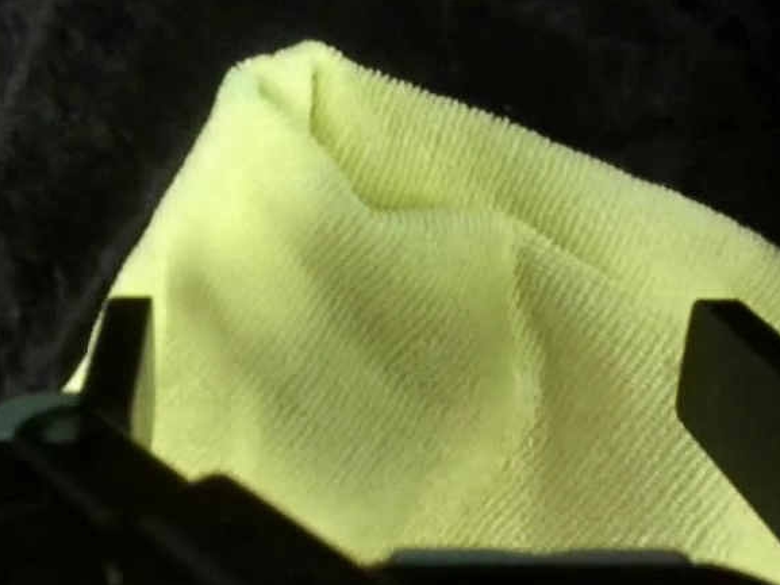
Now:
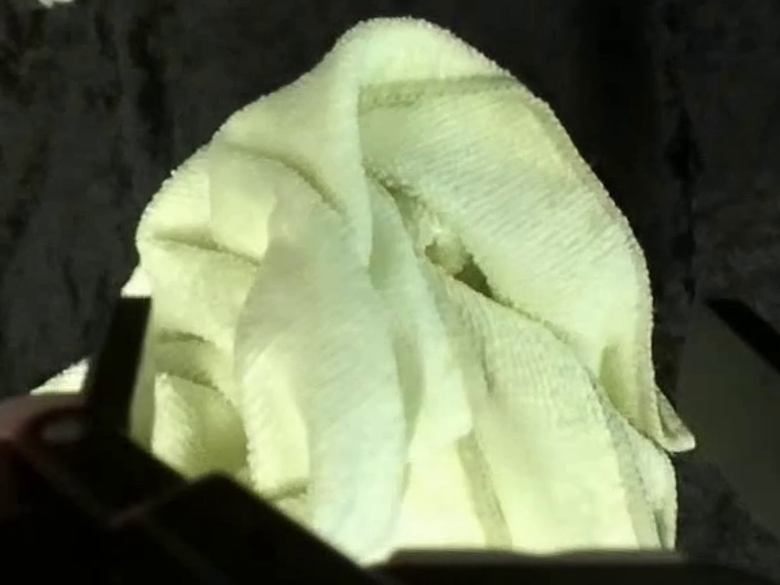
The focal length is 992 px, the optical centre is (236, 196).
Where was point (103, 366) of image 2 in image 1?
on the gripper
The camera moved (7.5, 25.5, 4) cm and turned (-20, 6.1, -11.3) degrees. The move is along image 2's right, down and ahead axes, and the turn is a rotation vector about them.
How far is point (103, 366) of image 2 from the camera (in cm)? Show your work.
In image 1: it moves with the camera, so can't triangulate
Depth ≈ 13.1 cm
